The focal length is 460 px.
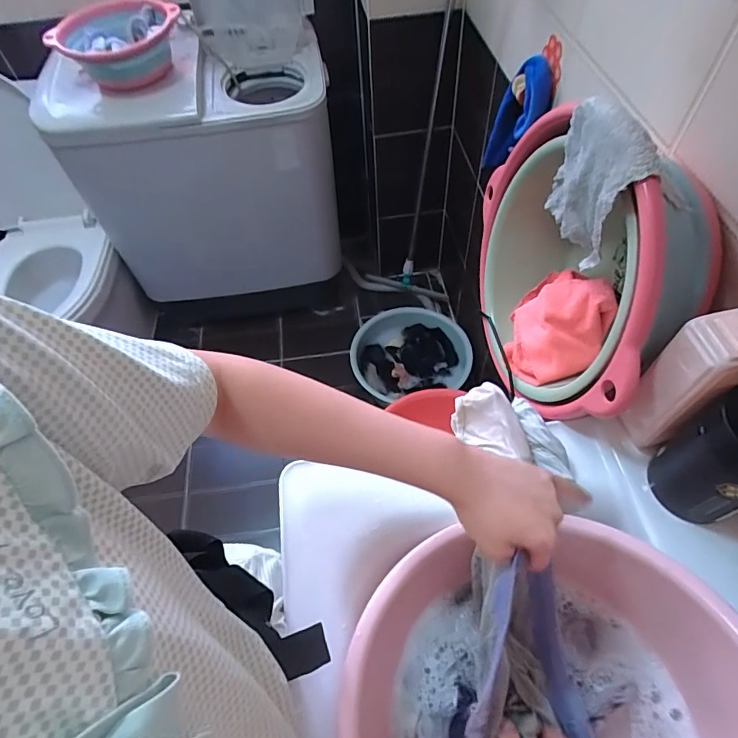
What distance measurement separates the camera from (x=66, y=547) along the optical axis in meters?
0.195

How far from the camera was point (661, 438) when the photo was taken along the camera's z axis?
1.630 ft

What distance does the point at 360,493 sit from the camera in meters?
0.528

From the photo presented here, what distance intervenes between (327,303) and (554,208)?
4.432 ft

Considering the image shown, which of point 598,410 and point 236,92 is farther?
point 236,92

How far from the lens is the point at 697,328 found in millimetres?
398

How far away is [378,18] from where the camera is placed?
3.867 feet

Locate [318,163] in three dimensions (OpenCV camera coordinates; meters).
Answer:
(-0.148, -0.598, 1.349)

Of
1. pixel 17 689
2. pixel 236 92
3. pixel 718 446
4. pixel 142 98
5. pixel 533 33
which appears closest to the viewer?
pixel 17 689

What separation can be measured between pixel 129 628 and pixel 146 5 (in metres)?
1.526

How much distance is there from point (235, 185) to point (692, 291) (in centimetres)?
132.1

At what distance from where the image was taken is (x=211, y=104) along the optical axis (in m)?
1.201

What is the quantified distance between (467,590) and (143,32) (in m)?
1.408

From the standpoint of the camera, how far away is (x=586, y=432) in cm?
55.4

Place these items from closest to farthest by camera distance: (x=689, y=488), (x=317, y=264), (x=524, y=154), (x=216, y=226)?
1. (x=689, y=488)
2. (x=524, y=154)
3. (x=216, y=226)
4. (x=317, y=264)

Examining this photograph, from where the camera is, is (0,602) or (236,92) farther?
(236,92)

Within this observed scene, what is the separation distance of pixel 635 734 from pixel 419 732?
20.1cm

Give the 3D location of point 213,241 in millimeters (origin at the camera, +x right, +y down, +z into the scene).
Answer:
(-576, -472, 1713)

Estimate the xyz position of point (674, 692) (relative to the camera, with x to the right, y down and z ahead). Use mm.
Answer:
(296, 314, 451)

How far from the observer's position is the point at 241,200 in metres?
1.517

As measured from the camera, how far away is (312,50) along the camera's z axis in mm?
1328

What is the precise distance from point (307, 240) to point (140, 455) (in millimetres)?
1584

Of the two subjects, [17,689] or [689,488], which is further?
[689,488]
